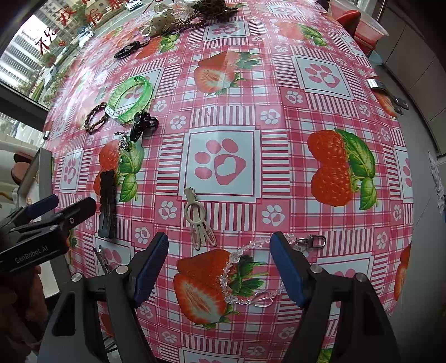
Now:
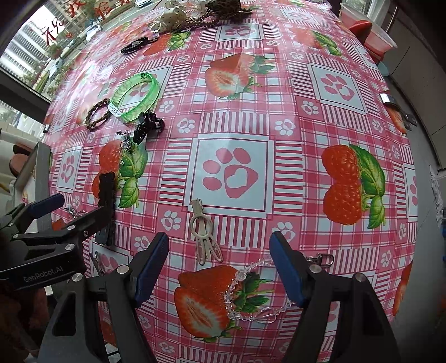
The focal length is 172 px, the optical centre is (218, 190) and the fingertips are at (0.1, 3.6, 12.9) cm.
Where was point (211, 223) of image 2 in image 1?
[204, 209]
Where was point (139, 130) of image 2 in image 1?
[135, 129]
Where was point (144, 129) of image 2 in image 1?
[139, 128]
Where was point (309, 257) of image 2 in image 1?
[300, 238]
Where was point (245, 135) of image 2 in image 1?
[233, 126]
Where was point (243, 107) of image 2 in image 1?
[230, 101]
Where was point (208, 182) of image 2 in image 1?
[200, 172]
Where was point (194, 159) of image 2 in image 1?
[186, 151]
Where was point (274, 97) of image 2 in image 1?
[260, 90]
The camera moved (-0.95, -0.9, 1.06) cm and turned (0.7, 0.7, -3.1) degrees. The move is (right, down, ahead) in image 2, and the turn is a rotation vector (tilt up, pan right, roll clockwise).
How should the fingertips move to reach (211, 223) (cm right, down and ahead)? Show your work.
Match in image 1: (204, 209)
Lens distortion: small
Without the rotation = (204, 209) rotated by (-0.7, -0.7, 3.1) degrees = (201, 210)
Parallax in y = 210 − 223 = -13 px
Pixels from centre = 210 − 190 = 20 px
Depth = (focal length × move down − pixels from centre × move ahead) ÷ parallax = (172 × (-0.9) − 20 × 1.06) ÷ (-13) = (-154.8 − 21.2) ÷ (-13) = -176 ÷ (-13) = 13.5 cm
Right of the camera = (x − centre x) × depth ÷ focal length = (211 − 218) × 13.5 ÷ 172 = -0.5 cm
Down from the camera = (y − centre y) × depth ÷ focal length = (223 − 190) × 13.5 ÷ 172 = 2.6 cm
Offset = (right, down, depth) − fingertips = (-0.5, 2.6, 13.5) − (0.1, 3.6, 12.9) = (-0.6, -1.0, 0.6) cm
Between the fingers? maybe
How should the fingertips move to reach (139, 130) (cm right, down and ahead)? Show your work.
Match in image 1: (135, 129)
Lens distortion: too large to triangulate
Estimated depth ≈ 16.0 cm
Right of the camera ≈ -8.3 cm
Down from the camera ≈ -6.4 cm
Offset = (right, down, depth) − fingertips = (-8.3, -6.4, 16.0) − (0.1, 3.6, 12.9) = (-8.4, -10.0, 3.1) cm
Between the fingers? no
